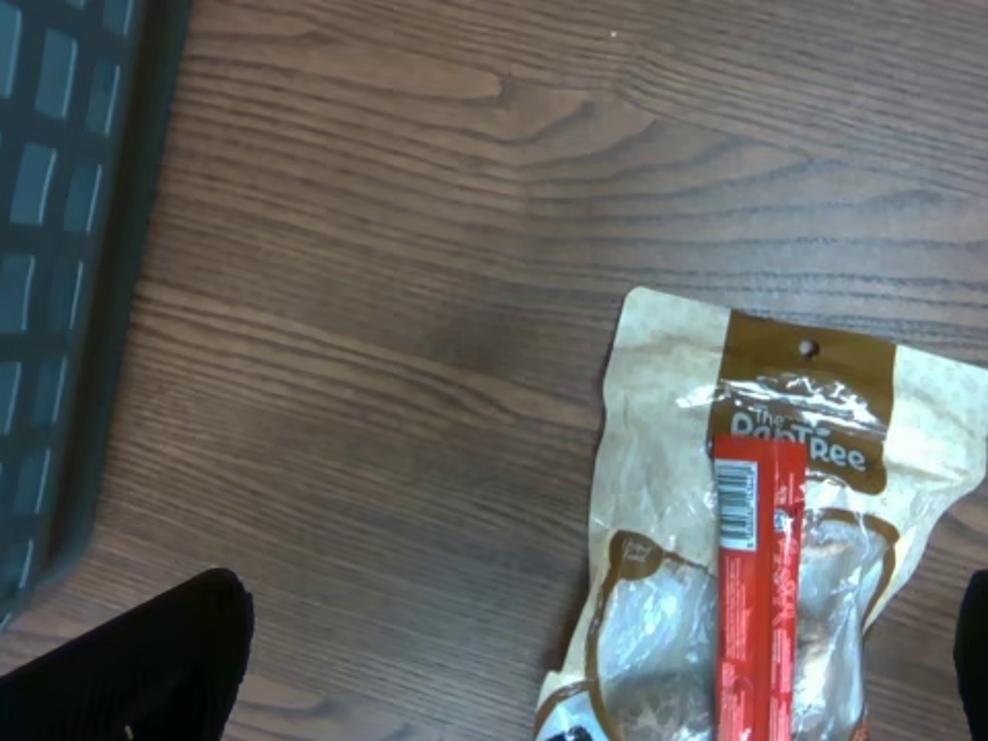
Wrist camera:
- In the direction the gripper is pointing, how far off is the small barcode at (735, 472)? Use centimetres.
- 13.6 centimetres.
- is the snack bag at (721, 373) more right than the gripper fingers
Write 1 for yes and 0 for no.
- 1
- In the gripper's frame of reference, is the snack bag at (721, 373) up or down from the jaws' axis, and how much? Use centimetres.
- 4.5 centimetres down.
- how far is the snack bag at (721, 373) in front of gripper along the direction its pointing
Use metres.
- 0.167 metres.
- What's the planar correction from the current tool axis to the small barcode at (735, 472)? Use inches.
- 2.1 inches right and 2.8 inches down.
